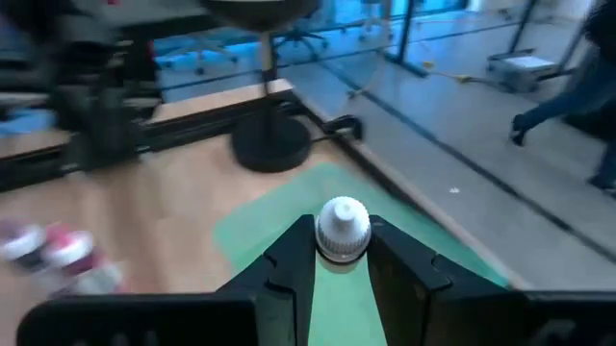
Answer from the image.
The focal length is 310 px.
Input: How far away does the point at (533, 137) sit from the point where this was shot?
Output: 2.08 m
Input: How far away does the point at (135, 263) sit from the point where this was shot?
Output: 0.38 m
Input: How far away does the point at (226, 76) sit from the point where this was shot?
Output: 2.76 m
